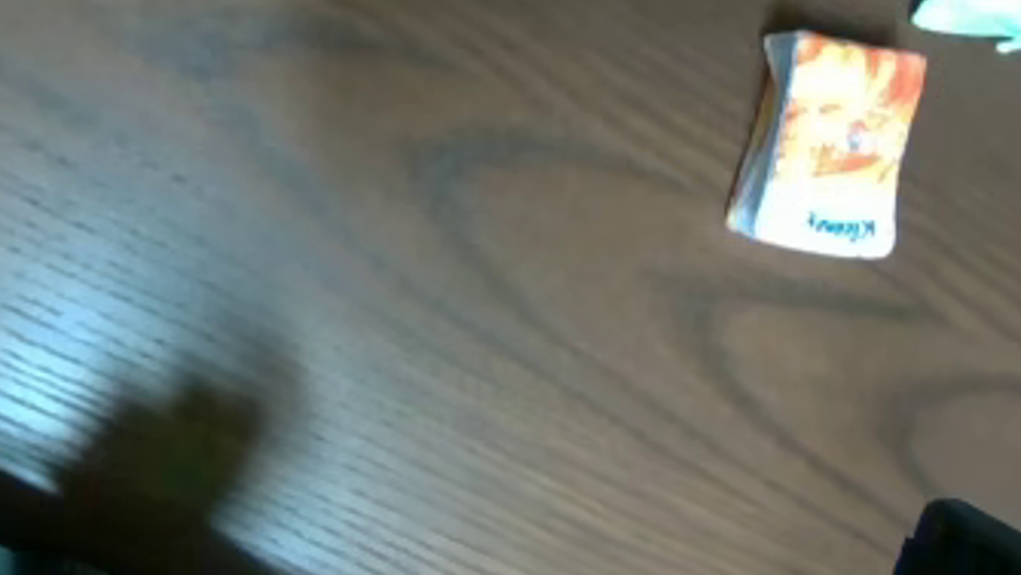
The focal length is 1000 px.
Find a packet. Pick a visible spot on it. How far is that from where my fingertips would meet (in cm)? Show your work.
Where the fingertips would meet: at (403, 561), depth ~ 9.5 cm
Packet: at (845, 90), depth ~ 33.4 cm
Ahead = object depth - fingertip depth = 33.4 - 9.5 = 23.9 cm
Right of the fingertips ~ 14.6 cm
Down from the fingertips ~ -7.4 cm
Distance = sqrt(ahead**2 + right**2 + down**2) = sqrt(23.9**2 + 14.6**2 + (-7.4)**2) = 29.0 cm
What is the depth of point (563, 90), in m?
0.354
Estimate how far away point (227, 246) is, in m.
0.340
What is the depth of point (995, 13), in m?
0.353
